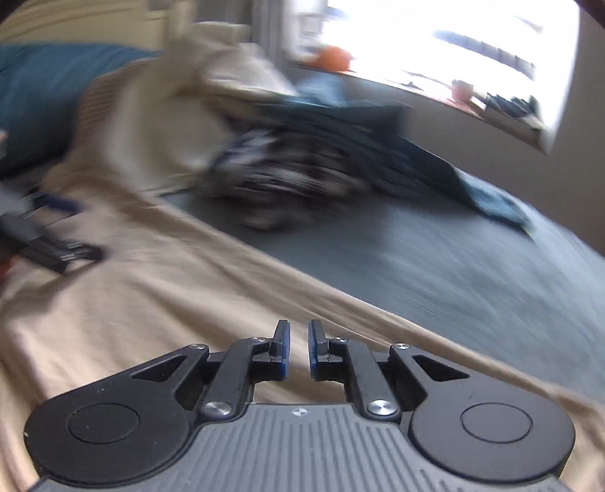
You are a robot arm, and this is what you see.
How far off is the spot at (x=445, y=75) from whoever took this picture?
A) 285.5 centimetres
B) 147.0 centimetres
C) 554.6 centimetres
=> B
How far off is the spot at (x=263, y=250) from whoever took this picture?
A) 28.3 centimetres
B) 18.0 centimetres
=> A
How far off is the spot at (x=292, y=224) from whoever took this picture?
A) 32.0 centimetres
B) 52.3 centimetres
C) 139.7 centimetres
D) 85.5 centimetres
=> A
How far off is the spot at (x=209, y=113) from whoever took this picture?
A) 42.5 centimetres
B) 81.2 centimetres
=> A
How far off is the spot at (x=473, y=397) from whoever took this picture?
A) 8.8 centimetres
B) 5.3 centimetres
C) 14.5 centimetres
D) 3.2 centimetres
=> B
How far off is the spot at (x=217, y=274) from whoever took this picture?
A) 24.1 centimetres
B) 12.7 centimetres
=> A
